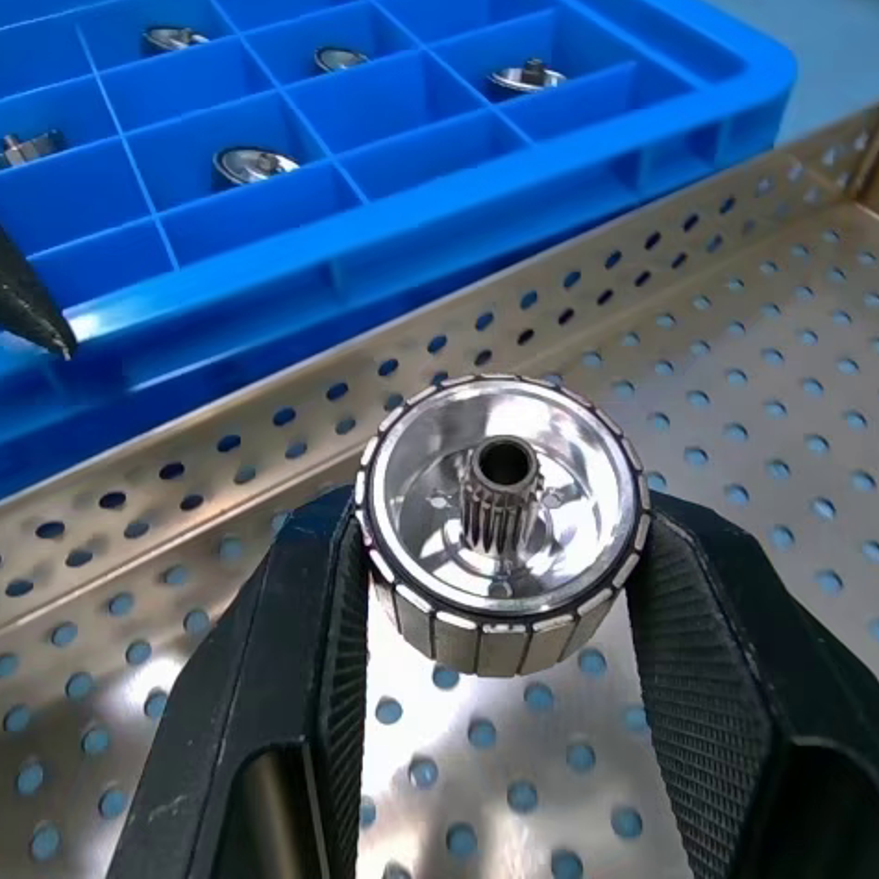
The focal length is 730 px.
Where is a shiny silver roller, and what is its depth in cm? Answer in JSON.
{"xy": [502, 495], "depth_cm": 7.6}
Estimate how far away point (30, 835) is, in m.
0.152
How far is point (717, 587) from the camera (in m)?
0.071
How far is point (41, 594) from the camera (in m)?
0.180
